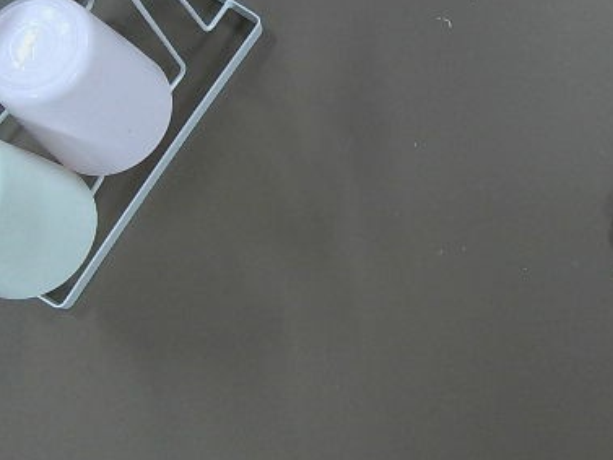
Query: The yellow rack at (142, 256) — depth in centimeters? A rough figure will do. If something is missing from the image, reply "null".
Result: null
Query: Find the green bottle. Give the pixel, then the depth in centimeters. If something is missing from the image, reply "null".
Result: null
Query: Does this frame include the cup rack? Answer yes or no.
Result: yes
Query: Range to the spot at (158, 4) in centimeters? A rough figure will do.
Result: 52
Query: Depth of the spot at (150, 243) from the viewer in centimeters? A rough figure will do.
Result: 50
